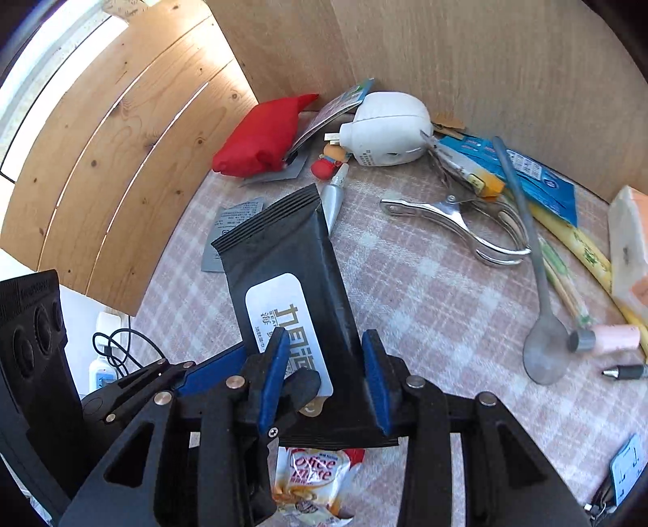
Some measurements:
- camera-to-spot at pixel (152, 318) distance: 26 cm
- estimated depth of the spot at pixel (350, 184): 20 cm
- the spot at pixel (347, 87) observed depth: 18 cm
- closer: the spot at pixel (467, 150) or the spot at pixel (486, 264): the spot at pixel (486, 264)
